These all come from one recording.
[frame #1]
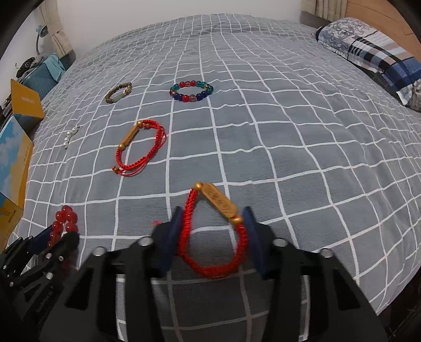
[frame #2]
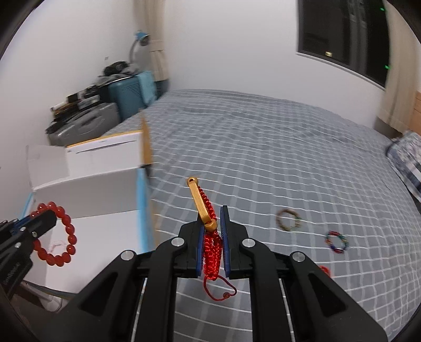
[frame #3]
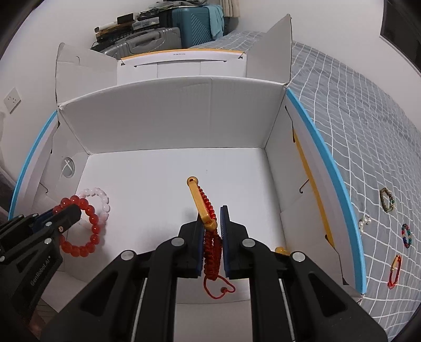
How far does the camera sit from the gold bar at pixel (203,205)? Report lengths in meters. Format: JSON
{"estimate_m": 0.099}
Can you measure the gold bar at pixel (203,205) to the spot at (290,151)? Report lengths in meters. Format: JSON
{"estimate_m": 0.129}
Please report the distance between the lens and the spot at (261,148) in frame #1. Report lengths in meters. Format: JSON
{"estimate_m": 0.155}
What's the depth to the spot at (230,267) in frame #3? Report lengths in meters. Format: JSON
{"estimate_m": 0.061}
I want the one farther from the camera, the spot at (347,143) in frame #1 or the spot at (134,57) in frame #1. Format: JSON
{"estimate": "spot at (134,57) in frame #1"}
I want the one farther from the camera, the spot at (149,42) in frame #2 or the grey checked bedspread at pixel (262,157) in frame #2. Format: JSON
{"estimate": "spot at (149,42) in frame #2"}
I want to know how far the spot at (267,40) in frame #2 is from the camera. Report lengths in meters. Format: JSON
{"estimate_m": 0.768}
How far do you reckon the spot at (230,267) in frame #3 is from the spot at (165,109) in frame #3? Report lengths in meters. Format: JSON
{"estimate_m": 0.190}
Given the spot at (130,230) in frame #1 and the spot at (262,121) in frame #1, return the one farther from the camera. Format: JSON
{"estimate": "spot at (262,121) in frame #1"}
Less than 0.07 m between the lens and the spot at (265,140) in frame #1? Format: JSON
{"estimate": false}
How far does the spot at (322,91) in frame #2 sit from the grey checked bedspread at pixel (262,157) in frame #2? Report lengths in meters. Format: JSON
{"estimate_m": 0.817}
